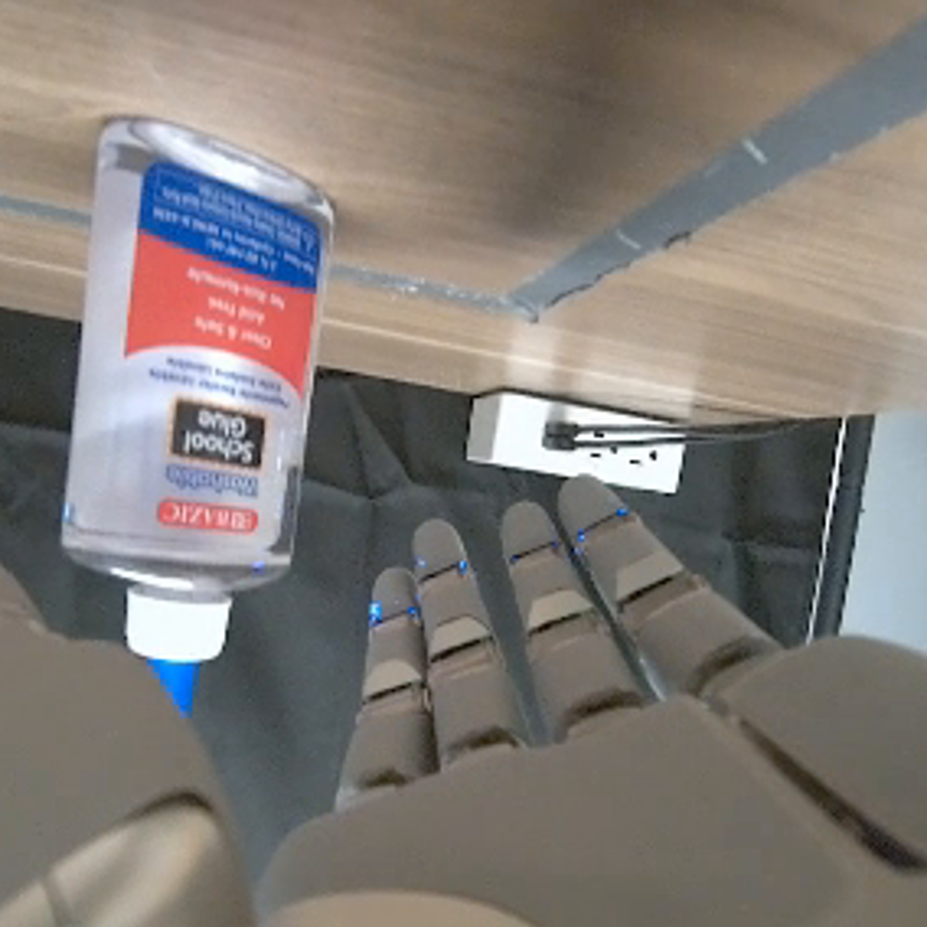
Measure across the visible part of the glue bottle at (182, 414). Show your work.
Real size ≈ 5.6 cm
Opposite edges: (76, 404), (303, 426)
Size in the image = √((303 − 76)² + (426 − 404)²) = 228 px
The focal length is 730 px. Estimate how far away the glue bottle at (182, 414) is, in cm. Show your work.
Depth = focal length × real size / size in the image = 730 × 5.6 / 228 = 17.9 cm
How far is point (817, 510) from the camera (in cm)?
57.0
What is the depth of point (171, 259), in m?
0.17
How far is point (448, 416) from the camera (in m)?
0.55
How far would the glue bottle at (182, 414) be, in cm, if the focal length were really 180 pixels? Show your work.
Depth = focal length × real size / size in the image = 180 × 5.6 / 228 = 4.4 cm
